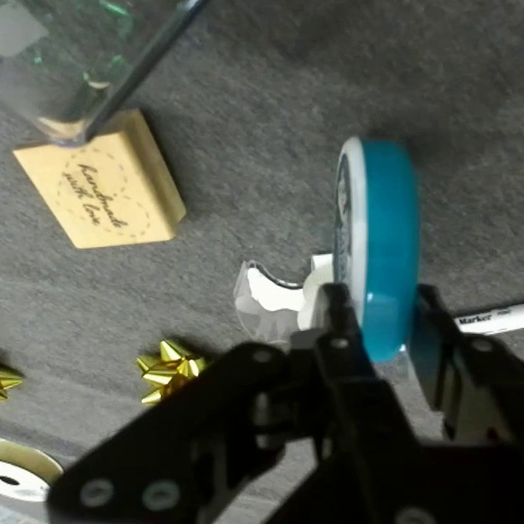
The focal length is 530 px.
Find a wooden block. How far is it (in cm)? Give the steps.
Pixel: (104, 184)
Edge pixels: (52, 212), (164, 162)
Apparent size = sqrt((164 - 52)^2 + (212 - 162)^2) = 123 px
Physical size: about 5.3 cm
Depth = focal length * physical size / apparent size = 530 * 5.3 / 123 = 22.8 cm
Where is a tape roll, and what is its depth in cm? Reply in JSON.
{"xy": [7, 466], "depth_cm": 46.5}
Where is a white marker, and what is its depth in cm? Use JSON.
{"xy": [515, 317], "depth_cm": 25.6}
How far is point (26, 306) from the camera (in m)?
0.323
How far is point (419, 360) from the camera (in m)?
0.158
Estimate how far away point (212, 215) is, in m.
0.250
